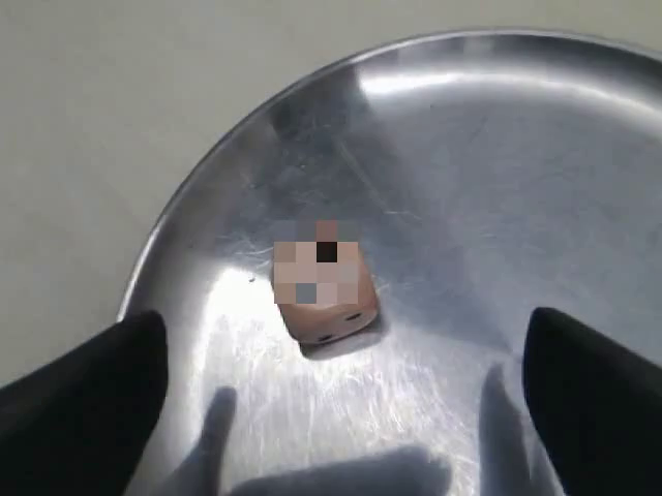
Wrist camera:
### how far away is the spot at (205, 177) from the camera in this shot
A rough figure will do.
Approximately 8 inches.

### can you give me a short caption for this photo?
a lone die rests on a round metal plate between two dark gripper fingers.

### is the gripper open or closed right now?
it's open, with its two dark fingers spread well apart.

### does the die at (322, 284) sit further than 10 inches away from the lens
Reply YES or NO.
NO

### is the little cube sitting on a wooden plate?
no, the plate it's sitting on is shiny metal.

